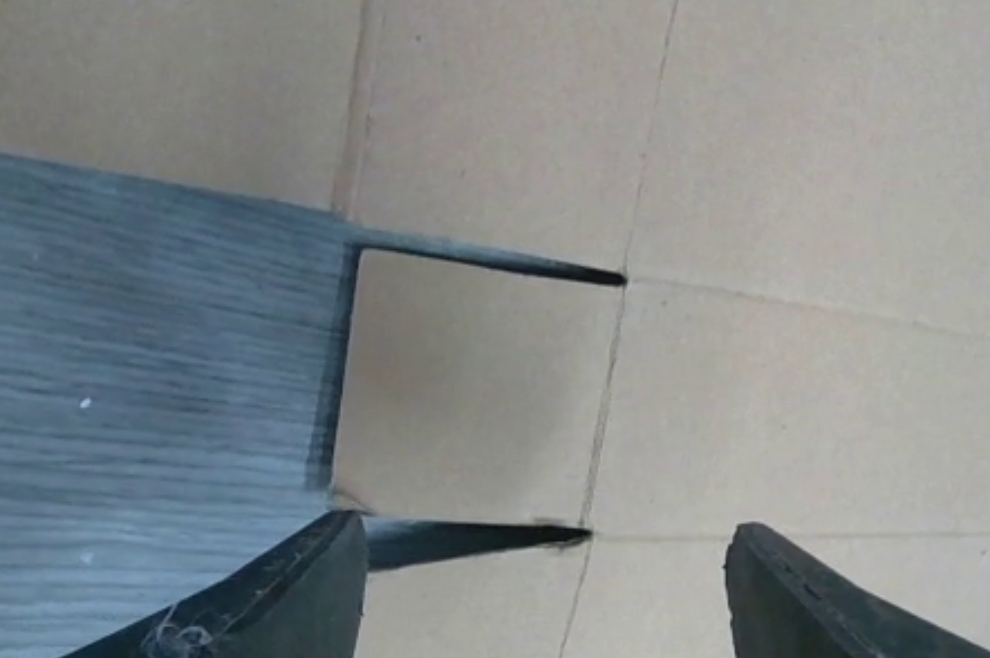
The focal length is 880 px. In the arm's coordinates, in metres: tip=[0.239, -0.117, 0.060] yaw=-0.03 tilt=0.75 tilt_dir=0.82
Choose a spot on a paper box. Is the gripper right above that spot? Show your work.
Paper box: pixel (841, 153)
Spot straight below the gripper: (422, 439)
Error right in the image: about 0.115 m
Error up in the image: about 0.057 m
Image right, in the arm's axes = (cos(yaw), sin(yaw)) = (cos(-0.03), sin(-0.03)) = (1.000, -0.030)
Image up, in the arm's axes = (-sin(yaw), cos(yaw)) = (0.030, 1.000)
Move = error right * image right + error up * image up = 0.115 * (1.000, -0.030) + 0.057 * (0.030, 1.000) = (0.117, 0.054) m
New position = tip + move = (0.239, -0.117) + (0.117, 0.054) = (0.356, -0.063) m
Length of the move = sqrt(0.117^2 + 0.054^2) = 0.129 m
Lined up (within 0.02 m)? 0.129 >= 0.02, so no
